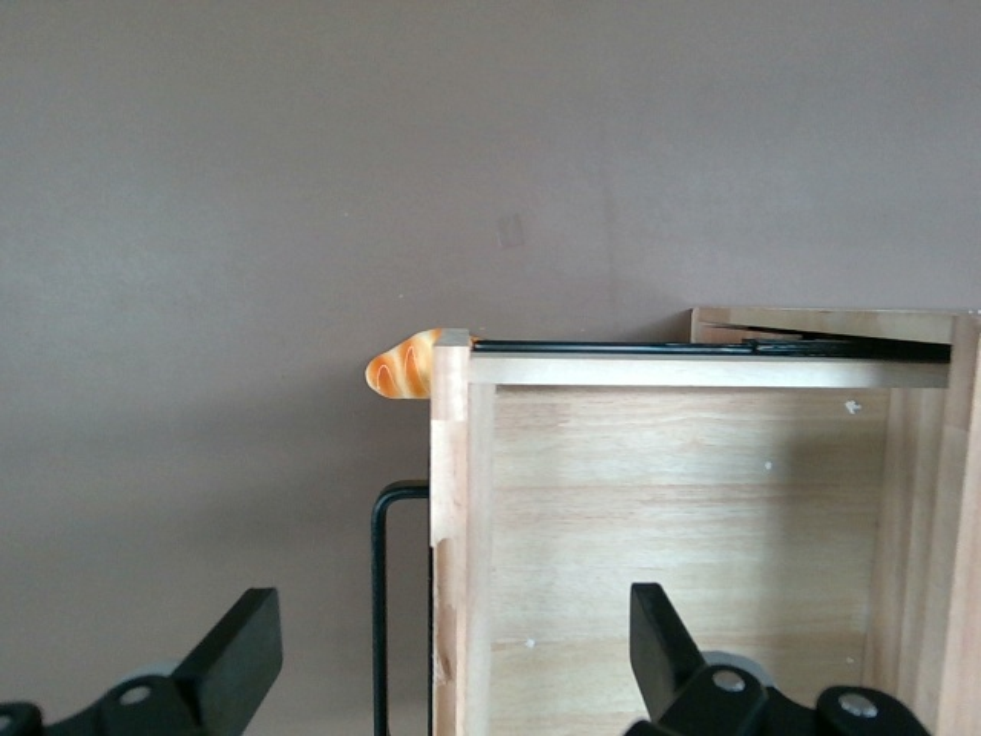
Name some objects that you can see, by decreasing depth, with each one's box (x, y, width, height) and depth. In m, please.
light wooden cabinet: [431, 308, 550, 428], 0.387 m
black metal handle: [371, 480, 61, 256], 0.313 m

